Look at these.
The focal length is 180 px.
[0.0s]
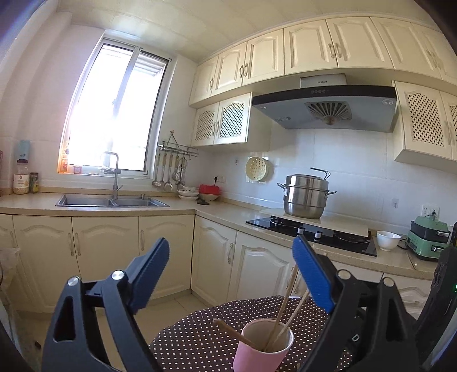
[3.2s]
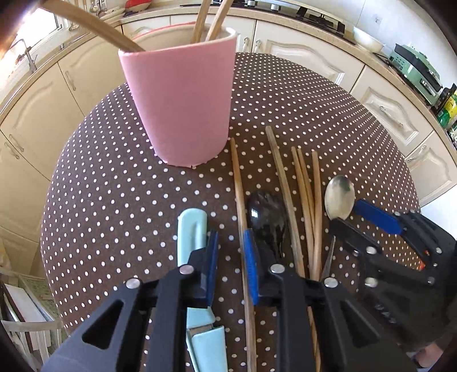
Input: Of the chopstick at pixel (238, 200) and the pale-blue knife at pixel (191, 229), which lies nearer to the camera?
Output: the pale-blue knife
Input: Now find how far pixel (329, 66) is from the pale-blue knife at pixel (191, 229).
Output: ~667 millimeters
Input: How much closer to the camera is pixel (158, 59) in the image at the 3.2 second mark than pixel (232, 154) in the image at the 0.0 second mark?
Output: 1769 millimeters
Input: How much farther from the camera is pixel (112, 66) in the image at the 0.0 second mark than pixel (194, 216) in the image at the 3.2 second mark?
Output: 961 millimeters
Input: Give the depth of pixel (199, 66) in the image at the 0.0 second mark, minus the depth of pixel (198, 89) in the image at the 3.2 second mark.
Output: 1559 millimeters
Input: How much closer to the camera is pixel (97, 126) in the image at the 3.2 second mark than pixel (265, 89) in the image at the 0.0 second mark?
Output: 1026 millimeters
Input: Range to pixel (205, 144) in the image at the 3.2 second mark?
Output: ~138 millimeters
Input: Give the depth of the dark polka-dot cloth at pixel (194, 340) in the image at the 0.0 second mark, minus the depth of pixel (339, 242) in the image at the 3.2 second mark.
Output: 123 millimeters
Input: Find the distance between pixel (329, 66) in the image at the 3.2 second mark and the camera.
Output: ~422 millimeters
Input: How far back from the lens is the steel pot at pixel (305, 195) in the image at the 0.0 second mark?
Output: ~946 millimeters
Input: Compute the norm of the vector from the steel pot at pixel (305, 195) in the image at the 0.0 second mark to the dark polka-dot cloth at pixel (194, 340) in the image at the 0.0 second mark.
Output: ~898 millimeters
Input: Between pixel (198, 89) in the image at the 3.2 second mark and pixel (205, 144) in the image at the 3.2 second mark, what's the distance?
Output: ~52 millimeters
